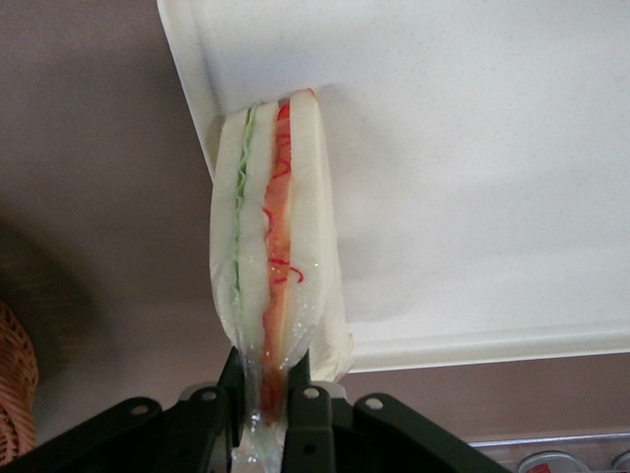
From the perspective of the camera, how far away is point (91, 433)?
97 mm

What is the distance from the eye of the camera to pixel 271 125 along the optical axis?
0.176 meters

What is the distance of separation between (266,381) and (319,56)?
144 millimetres

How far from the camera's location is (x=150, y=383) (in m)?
0.316

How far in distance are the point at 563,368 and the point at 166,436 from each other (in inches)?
11.82

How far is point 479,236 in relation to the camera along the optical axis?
22.6 cm

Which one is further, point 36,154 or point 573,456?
point 573,456

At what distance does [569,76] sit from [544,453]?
324 mm

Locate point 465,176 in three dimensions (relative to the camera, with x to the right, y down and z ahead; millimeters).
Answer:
(80, -35, 207)

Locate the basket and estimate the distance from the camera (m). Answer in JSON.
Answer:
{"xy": [15, 389], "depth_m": 0.250}

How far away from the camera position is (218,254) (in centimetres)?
15.6

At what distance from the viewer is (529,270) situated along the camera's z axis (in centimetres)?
23.8

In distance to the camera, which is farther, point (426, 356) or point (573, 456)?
point (573, 456)

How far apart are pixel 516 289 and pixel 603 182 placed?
79mm

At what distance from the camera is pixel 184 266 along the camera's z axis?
0.250 m

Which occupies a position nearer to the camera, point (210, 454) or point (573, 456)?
point (210, 454)

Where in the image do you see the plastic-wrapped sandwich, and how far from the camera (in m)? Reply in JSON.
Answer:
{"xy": [274, 267], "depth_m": 0.149}

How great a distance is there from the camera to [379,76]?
0.181m

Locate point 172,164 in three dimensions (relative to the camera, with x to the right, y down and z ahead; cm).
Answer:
(-8.1, -4.3, 21.2)
